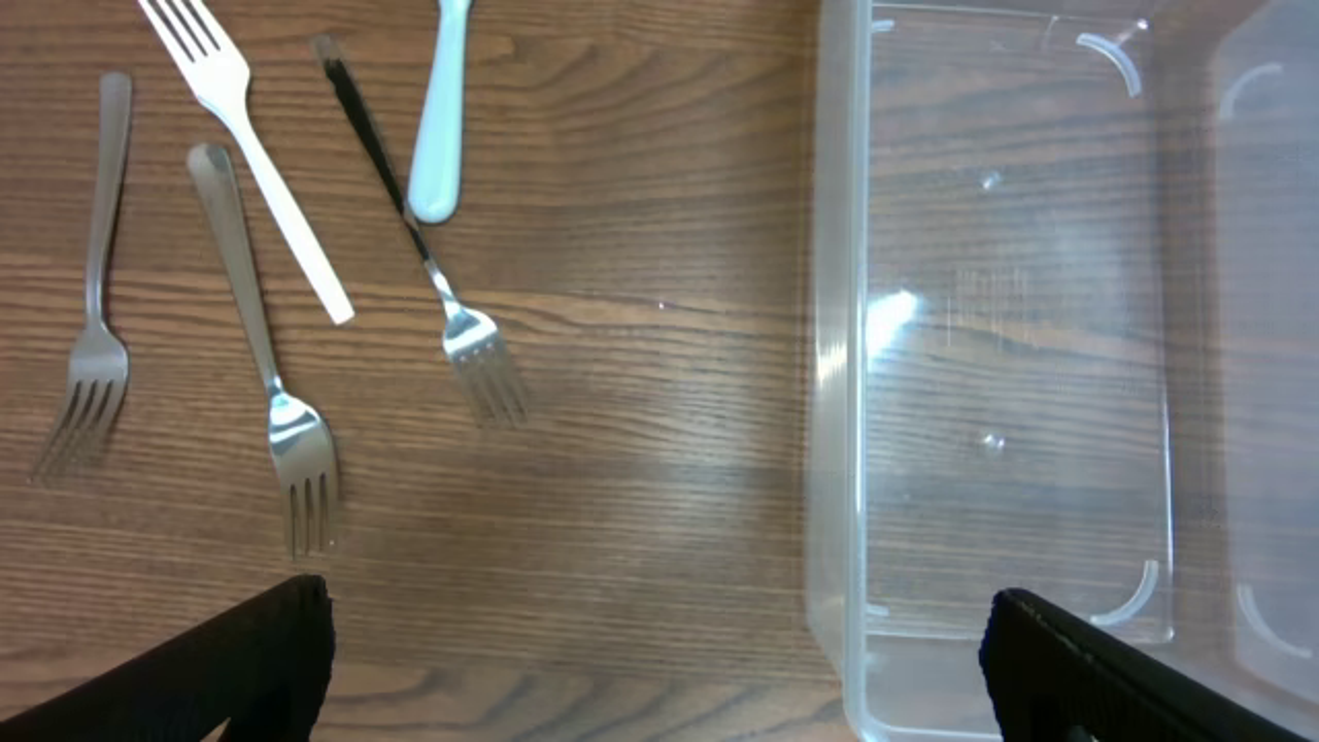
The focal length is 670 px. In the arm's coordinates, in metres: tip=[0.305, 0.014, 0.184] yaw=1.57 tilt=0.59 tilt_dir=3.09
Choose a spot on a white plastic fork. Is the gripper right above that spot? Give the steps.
White plastic fork: at (209, 58)
Spot straight below the gripper: (644, 512)
Offset right in the picture ~ -0.202 m
Offset up in the picture ~ 0.202 m
Picture right, in the arm's axes = (cos(yaw), sin(yaw)) = (cos(1.57), sin(1.57)) = (0.001, 1.000)
Picture up, in the arm's axes = (-sin(yaw), cos(yaw)) = (-1.000, 0.001)
Move = offset right * picture right + offset up * picture up = -0.202 * (0.001, 1.000) + 0.202 * (-1.000, 0.001) = (-0.202, -0.202) m
New position = tip + move = (0.305, 0.014) + (-0.202, -0.202) = (0.103, -0.188) m
Distance to move = sqrt((-0.202)**2 + (-0.202)**2) = 0.286 m
Lined up (within 0.02 m)? 0.286 >= 0.02, so no
